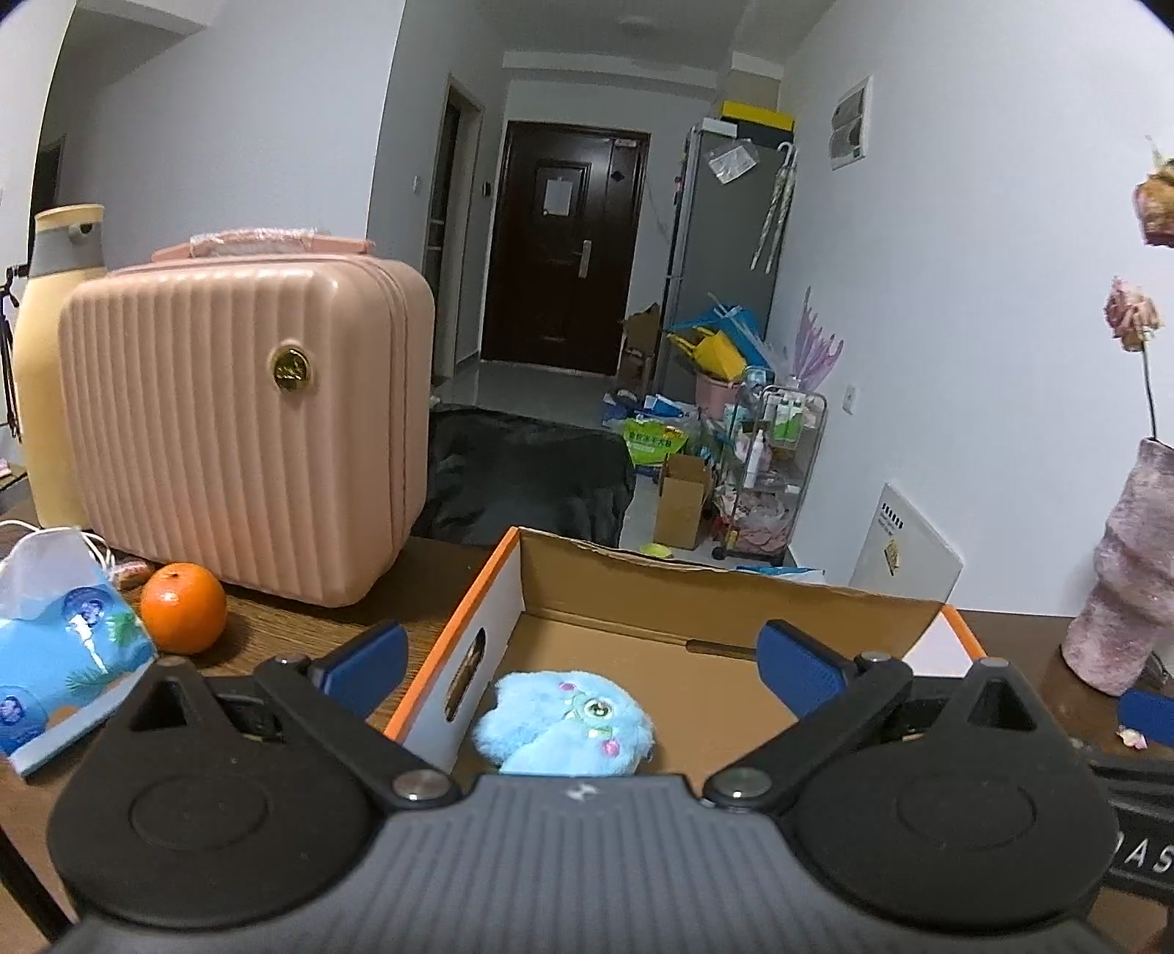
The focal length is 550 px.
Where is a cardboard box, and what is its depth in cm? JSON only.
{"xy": [682, 475], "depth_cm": 205.4}
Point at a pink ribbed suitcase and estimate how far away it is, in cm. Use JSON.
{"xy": [246, 405], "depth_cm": 28.1}
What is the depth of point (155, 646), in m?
0.256
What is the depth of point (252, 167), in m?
2.021
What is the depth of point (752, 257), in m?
2.547
